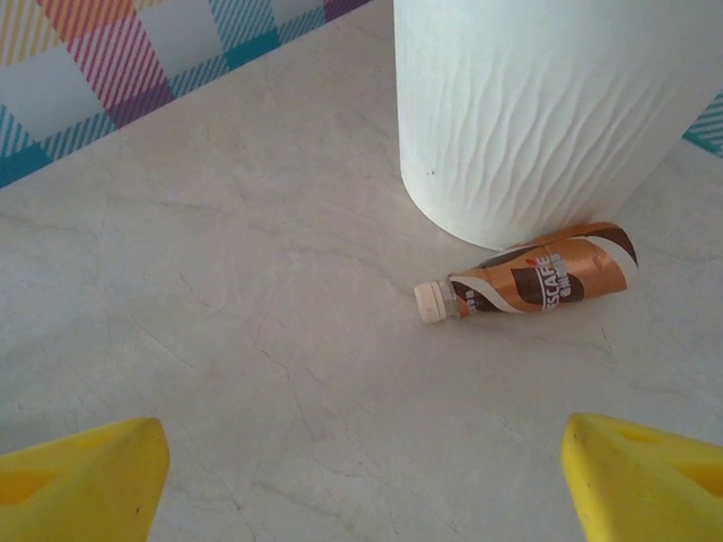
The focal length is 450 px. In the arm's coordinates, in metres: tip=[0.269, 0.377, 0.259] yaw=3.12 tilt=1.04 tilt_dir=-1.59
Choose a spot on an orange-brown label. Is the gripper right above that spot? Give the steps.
Orange-brown label: pixel (576, 264)
Going straight down, the gripper lands at: (367, 525)
Offset right in the image: about 0.158 m
Offset up in the image: about 0.162 m
Image right, in the arm's axes = (cos(yaw), sin(yaw)) = (cos(3.12), sin(3.12)) = (-1.000, 0.022)
Image up, in the arm's axes = (-sin(yaw), cos(yaw)) = (-0.022, -1.000)
Move = offset right * image right + offset up * image up = 0.158 * (-1.000, 0.022) + 0.162 * (-0.022, -1.000) = (-0.162, -0.159) m
Goal = tip + move = (0.269, 0.377) + (-0.162, -0.159) = (0.107, 0.218) m
Distance to move = sqrt((-0.162)^2 + (-0.159)^2) = 0.227 m
Lined up (within 0.02 m)? 0.227 >= 0.02, so no
